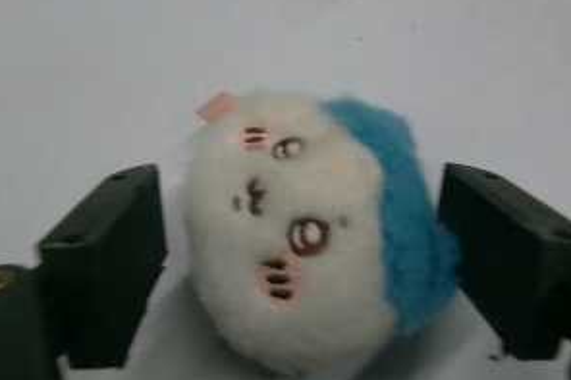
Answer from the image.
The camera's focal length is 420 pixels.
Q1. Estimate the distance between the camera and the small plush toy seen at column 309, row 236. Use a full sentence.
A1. As far as I can tell, the small plush toy seen at column 309, row 236 is 3.4 inches from the camera.

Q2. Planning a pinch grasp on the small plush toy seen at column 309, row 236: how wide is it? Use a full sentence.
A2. The width of the small plush toy seen at column 309, row 236 is 2.0 inches.

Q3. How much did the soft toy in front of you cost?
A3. Can't tell from the photo

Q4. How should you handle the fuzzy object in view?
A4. Close the jaws gently around its soft body and avoid pulling on the small tab at its edge.

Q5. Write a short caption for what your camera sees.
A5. Plush toy between gripper jaws

